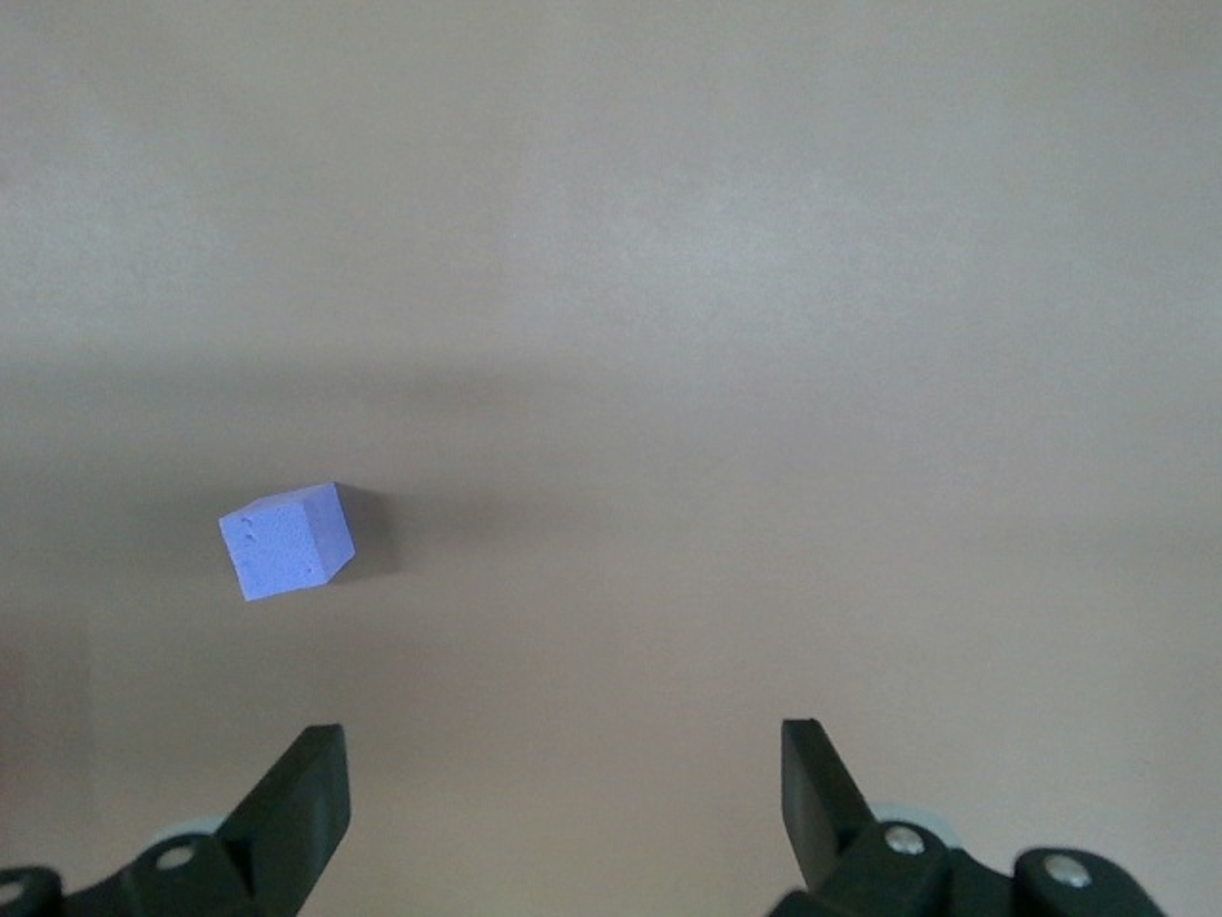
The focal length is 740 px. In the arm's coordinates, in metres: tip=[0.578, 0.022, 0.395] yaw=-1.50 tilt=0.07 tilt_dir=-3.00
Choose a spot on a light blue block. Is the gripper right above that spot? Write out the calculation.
Light blue block: at (291, 539)
Going straight down, the gripper lands at: (593, 440)
Offset right in the picture ≈ -0.203 m
Offset up in the picture ≈ -0.053 m
Picture right, in the arm's axes = (cos(yaw), sin(yaw)) = (cos(-1.50), sin(-1.50)) = (0.071, -0.997)
Picture up, in the arm's axes = (-sin(yaw), cos(yaw)) = (0.997, 0.071)
Move = offset right * picture right + offset up * picture up = -0.203 * (0.071, -0.997) + (-0.053) * (0.997, 0.071) = (-0.067, 0.199) m
Goal = tip + move = (0.578, 0.022) + (-0.067, 0.199) = (0.511, 0.221) m
Distance to move = sqrt((-0.067)^2 + 0.199^2) = 0.210 m
Lined up (within 0.02 m)? 0.210 >= 0.02, so no
